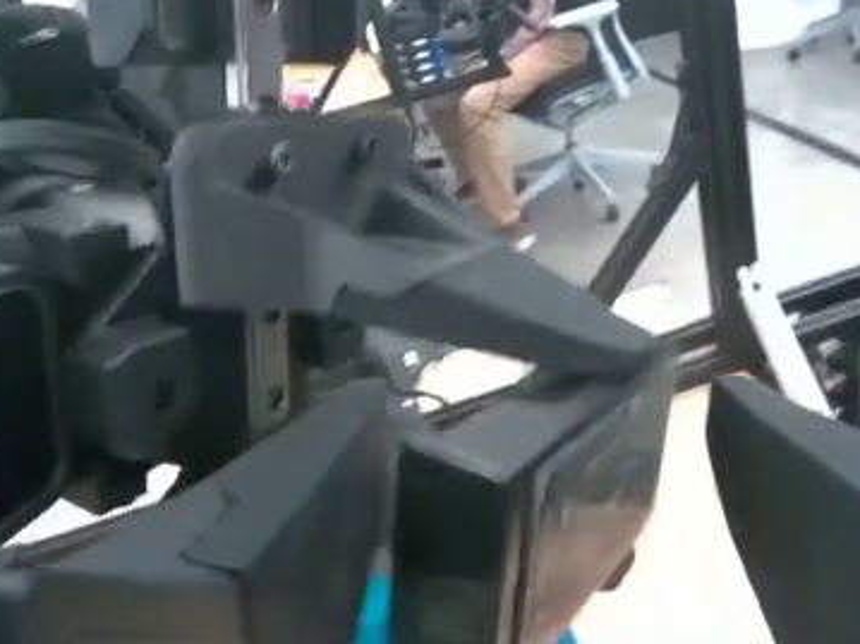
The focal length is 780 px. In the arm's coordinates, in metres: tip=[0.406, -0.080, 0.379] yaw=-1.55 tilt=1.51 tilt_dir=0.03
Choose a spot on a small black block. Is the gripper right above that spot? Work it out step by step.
Small black block: at (518, 523)
Spot straight below the gripper: (565, 438)
Error right in the picture ≈ -0.007 m
Error up in the picture ≈ -0.012 m
Picture right, in the arm's axes = (cos(yaw), sin(yaw)) = (cos(-1.55), sin(-1.55)) = (0.021, -1.000)
Picture up, in the arm's axes = (-sin(yaw), cos(yaw)) = (1.000, 0.021)
Move = error right × picture right + error up × picture up = -0.007 × (0.021, -1.000) + (-0.012) × (1.000, 0.021) = (-0.012, 0.007) m
Target = tip + move = (0.406, -0.080) + (-0.012, 0.007) = (0.394, -0.073) m
Length of the move = √((-0.012)² + 0.007²) = 0.014 m
Lined up (within 0.02 m)? 0.014 < 0.02, so yes
